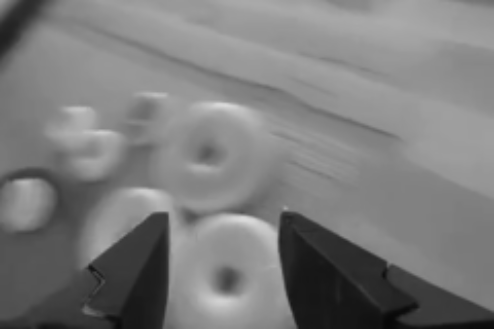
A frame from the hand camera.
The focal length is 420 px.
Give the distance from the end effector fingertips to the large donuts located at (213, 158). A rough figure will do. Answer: 19 cm
